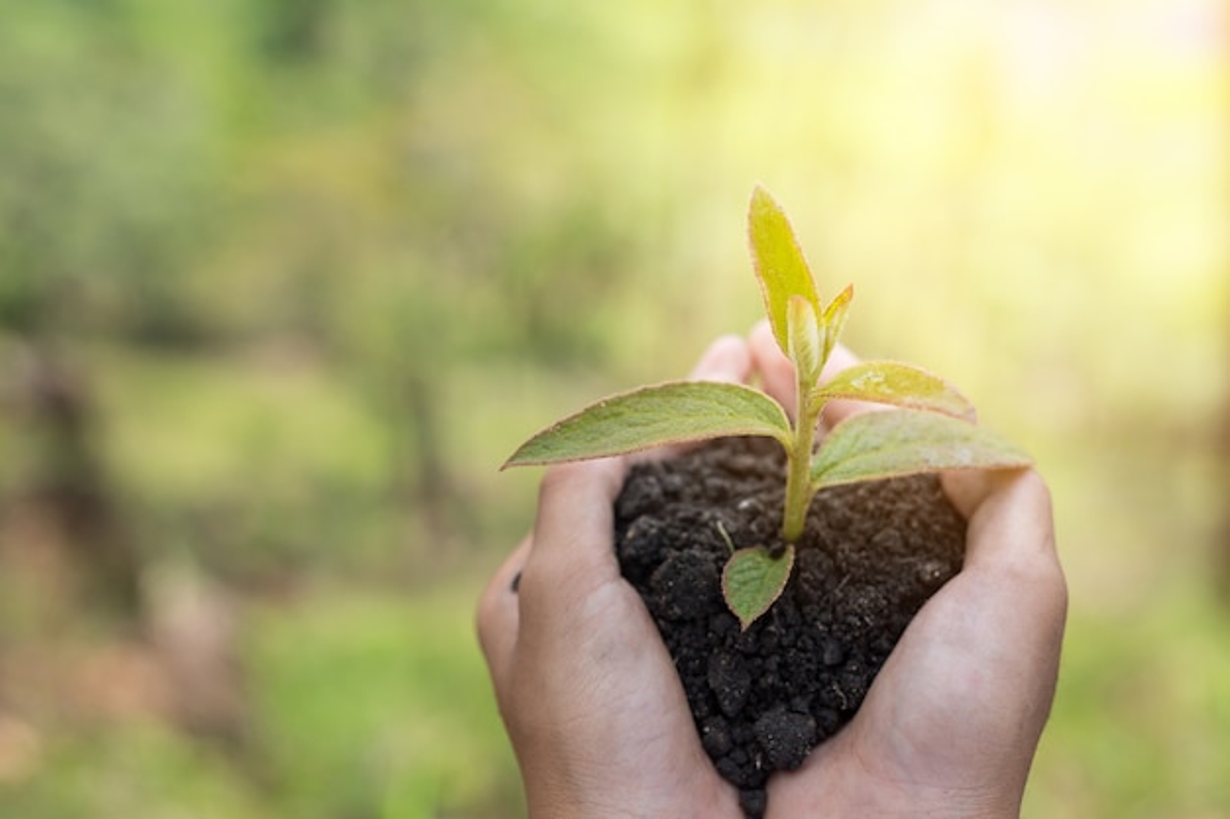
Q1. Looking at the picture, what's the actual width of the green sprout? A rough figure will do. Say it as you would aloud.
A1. Thirteen centimetres.

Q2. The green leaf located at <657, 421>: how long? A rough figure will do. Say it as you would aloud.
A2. Seven centimetres.

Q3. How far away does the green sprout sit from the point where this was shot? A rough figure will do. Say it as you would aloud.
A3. Forty-five centimetres.

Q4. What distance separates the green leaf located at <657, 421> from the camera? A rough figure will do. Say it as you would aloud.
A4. Forty-four centimetres.

